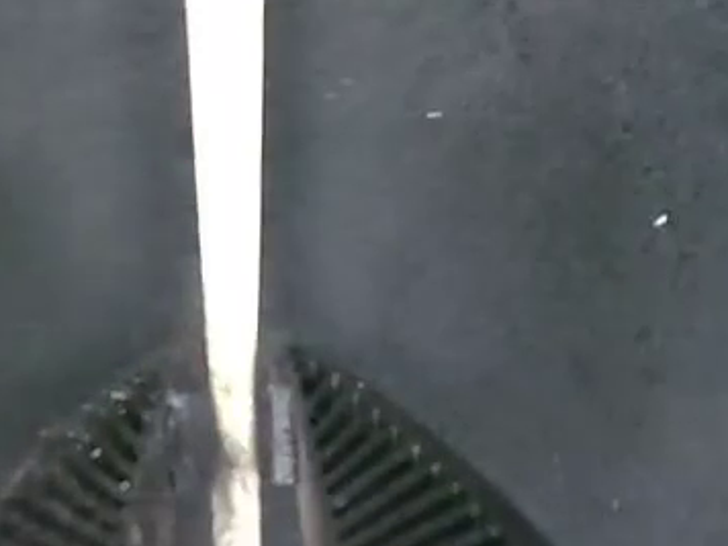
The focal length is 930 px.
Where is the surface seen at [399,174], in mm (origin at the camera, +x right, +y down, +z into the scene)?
(5, -13, 126)

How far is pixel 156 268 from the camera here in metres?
0.129

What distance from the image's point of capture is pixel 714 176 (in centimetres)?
13.2

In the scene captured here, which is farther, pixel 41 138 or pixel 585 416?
pixel 585 416

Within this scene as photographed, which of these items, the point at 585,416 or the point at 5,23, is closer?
the point at 5,23

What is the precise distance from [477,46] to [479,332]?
44mm

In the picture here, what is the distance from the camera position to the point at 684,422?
0.508 ft

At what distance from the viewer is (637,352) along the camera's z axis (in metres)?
0.146

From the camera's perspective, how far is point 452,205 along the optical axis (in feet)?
0.425

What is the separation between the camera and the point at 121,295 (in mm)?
131

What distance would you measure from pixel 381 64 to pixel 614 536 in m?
0.096

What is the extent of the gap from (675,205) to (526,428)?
42 millimetres

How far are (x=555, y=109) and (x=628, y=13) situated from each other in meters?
0.015

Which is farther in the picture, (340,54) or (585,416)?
(585,416)

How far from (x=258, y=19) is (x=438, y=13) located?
22mm

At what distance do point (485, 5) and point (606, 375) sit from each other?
2.47 inches

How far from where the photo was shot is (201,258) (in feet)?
0.425

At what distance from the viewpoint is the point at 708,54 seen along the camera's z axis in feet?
0.402

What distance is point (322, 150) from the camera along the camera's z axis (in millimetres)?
123

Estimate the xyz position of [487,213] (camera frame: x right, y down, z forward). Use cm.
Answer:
(1.7, -0.8, 13.1)

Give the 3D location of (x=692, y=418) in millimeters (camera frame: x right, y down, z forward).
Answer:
(52, 23, 155)
